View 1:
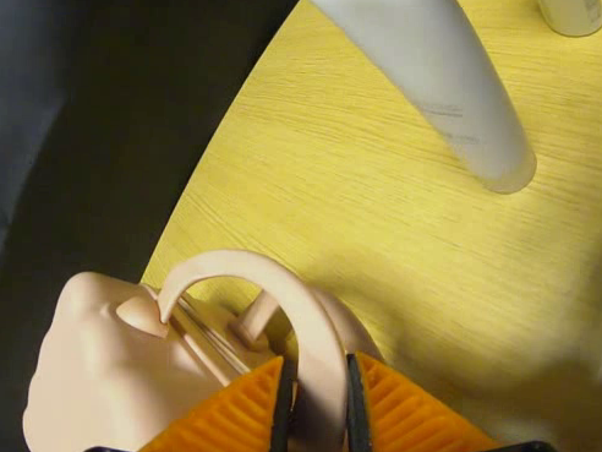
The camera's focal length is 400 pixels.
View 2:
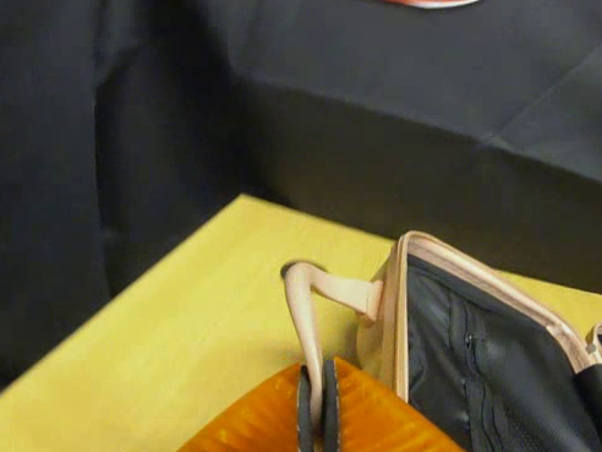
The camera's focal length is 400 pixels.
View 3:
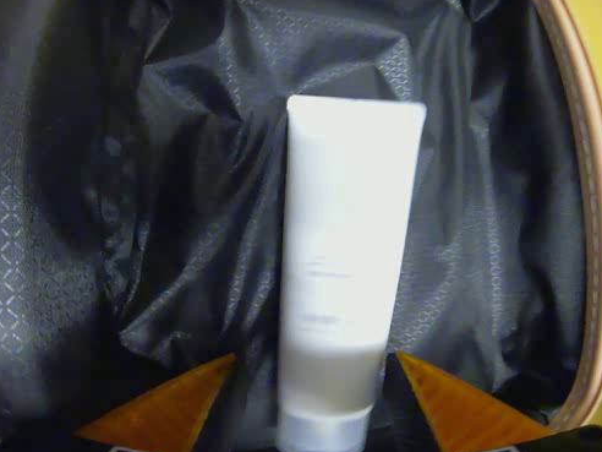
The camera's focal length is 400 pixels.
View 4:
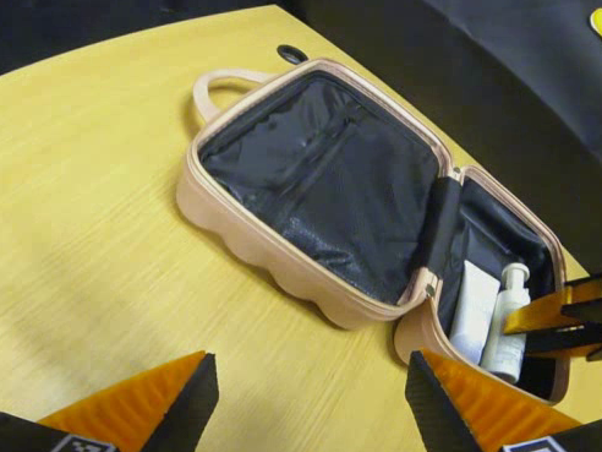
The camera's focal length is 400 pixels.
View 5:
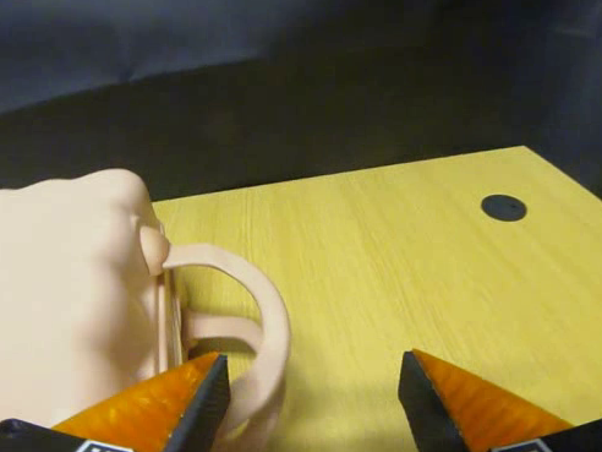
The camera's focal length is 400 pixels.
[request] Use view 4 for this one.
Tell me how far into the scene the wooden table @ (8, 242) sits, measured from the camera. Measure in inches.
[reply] 8.2 inches.
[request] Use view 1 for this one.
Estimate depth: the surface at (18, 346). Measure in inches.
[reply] 13.4 inches.
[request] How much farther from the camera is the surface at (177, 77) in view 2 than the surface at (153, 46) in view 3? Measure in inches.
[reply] 12.1 inches.
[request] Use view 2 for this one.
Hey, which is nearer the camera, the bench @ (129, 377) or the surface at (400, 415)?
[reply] The surface at (400, 415).
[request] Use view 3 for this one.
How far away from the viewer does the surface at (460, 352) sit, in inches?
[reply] 6.8 inches.
